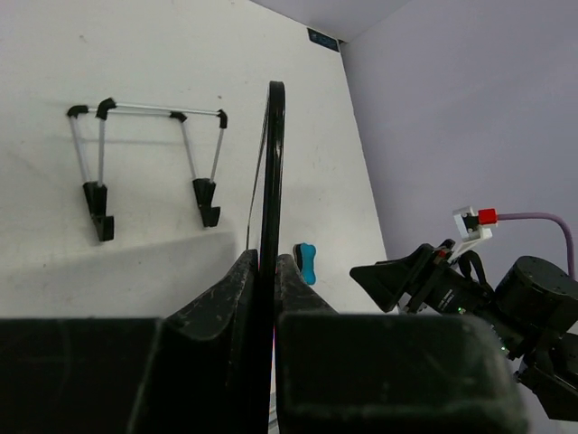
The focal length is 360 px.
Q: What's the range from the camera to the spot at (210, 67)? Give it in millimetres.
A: roughly 586 mm
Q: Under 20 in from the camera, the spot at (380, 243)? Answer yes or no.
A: no
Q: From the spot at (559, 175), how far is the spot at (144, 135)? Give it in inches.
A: roughly 27.4 in
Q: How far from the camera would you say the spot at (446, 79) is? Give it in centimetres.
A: roughly 74.3 cm
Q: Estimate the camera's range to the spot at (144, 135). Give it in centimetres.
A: roughly 48.3 cm
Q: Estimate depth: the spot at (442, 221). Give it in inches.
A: roughly 30.4 in
